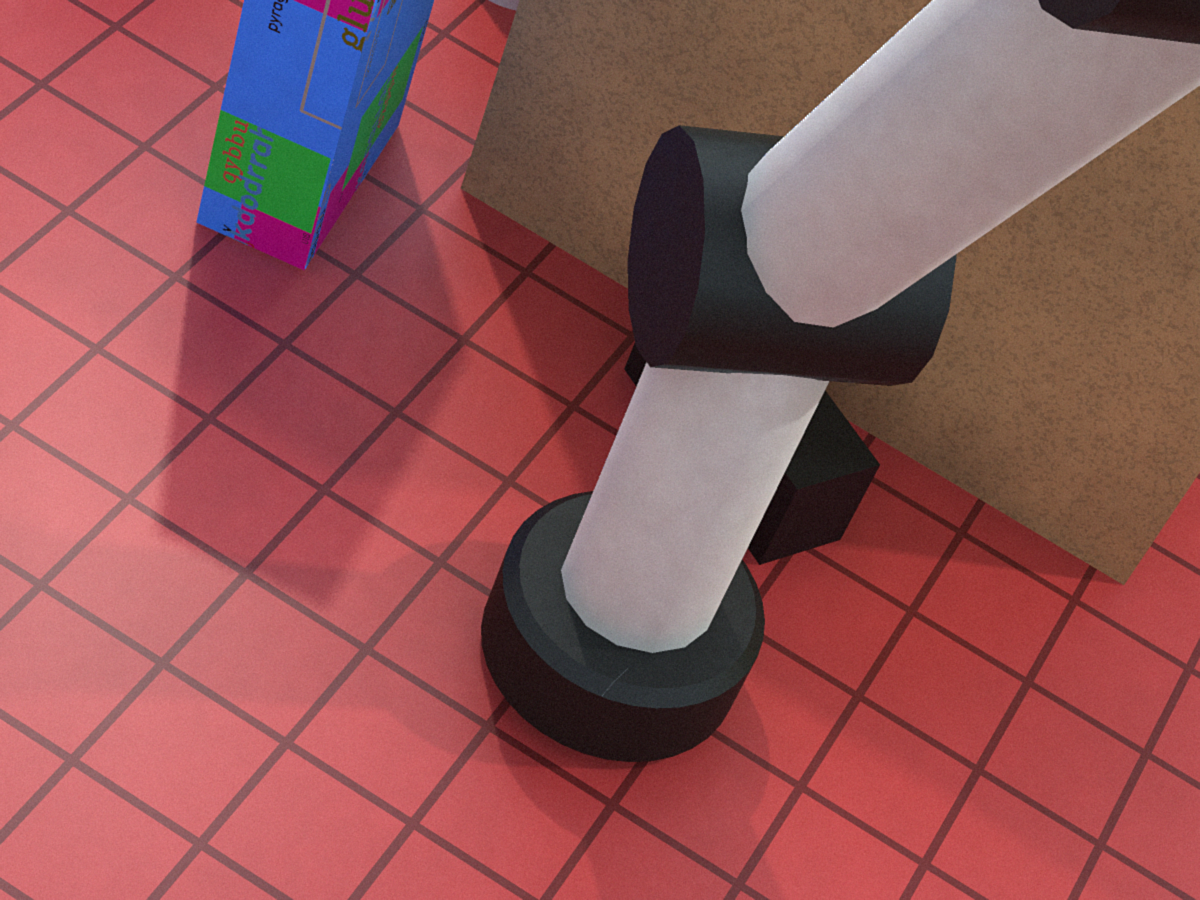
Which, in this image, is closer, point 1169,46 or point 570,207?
point 1169,46

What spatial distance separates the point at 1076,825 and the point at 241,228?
32.4 cm

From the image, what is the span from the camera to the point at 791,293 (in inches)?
24.47

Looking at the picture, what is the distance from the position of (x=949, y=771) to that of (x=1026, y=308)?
0.145 m

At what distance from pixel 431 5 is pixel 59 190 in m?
0.136

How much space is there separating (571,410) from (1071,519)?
16.7cm

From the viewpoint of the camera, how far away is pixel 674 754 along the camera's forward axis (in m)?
0.759

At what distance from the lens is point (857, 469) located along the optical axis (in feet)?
2.651

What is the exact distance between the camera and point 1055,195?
784mm

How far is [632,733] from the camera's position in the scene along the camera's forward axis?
743 millimetres

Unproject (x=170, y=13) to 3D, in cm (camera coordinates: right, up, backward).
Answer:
(-15.0, 15.3, -91.9)

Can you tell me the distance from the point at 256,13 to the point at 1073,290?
26.1cm

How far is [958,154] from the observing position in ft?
1.743

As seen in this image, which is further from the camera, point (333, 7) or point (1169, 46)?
point (333, 7)

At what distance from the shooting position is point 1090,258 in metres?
0.791

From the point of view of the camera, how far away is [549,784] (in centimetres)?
74.6

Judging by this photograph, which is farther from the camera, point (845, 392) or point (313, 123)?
point (845, 392)

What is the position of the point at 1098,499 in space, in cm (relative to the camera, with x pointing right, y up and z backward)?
(16.0, -1.6, -84.4)

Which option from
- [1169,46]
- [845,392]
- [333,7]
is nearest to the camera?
[1169,46]

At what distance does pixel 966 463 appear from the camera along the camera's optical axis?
862mm

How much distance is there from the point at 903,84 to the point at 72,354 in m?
0.351

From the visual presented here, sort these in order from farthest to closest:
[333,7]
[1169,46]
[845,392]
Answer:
[845,392] → [333,7] → [1169,46]

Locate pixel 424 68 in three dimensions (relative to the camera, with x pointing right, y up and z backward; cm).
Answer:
(-6.3, 13.6, -93.6)
